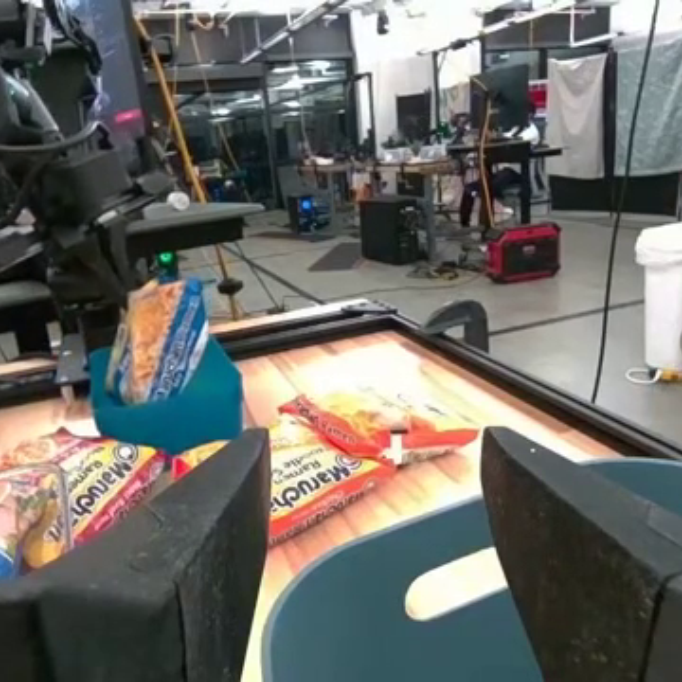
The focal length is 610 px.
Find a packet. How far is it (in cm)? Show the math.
Location: (387, 427)
Endpoints: (285, 405), (466, 444)
Size in the image = sqrt((466 - 285)**2 + (444 - 405)**2) = 185 px
Actual size ~ 15.3 cm
Distance = focal length * actual size / size in the image = 610 * 15.3 / 185 = 50.4 cm
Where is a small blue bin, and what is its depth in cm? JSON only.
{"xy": [171, 425], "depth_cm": 50.7}
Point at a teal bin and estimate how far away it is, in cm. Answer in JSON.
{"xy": [343, 635], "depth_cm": 21.2}
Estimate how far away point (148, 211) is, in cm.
125.6
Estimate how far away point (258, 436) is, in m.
0.10
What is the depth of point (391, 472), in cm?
45.6
